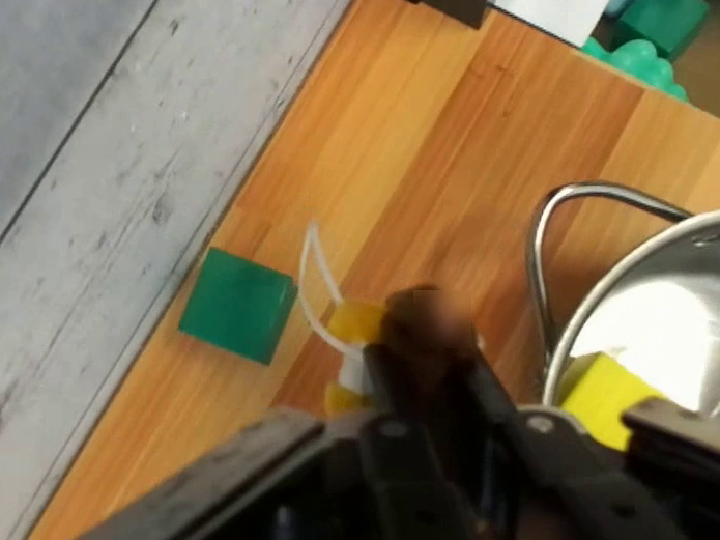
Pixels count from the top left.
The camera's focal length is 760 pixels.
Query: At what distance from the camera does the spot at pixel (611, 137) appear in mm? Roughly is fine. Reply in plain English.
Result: The depth is 314mm.
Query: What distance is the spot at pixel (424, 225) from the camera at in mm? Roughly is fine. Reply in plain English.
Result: 319mm, roughly.
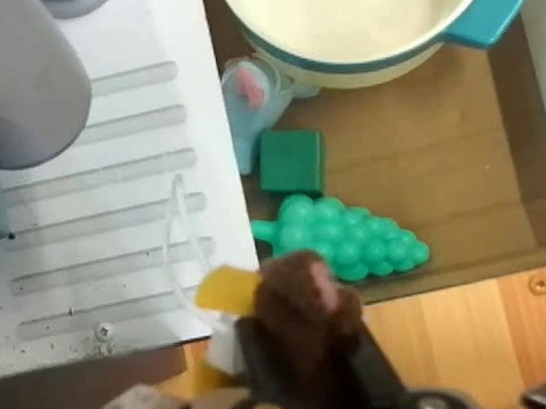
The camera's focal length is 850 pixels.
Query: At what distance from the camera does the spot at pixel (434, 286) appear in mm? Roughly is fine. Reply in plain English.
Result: The depth is 454mm.
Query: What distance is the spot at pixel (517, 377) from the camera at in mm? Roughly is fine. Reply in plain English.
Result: 358mm, roughly.
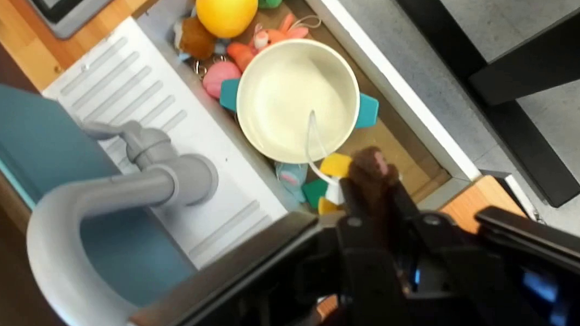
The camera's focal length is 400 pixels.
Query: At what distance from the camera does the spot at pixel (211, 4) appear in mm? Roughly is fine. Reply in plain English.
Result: The depth is 404mm.
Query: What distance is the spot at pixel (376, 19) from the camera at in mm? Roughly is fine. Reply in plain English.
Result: 993mm, roughly.
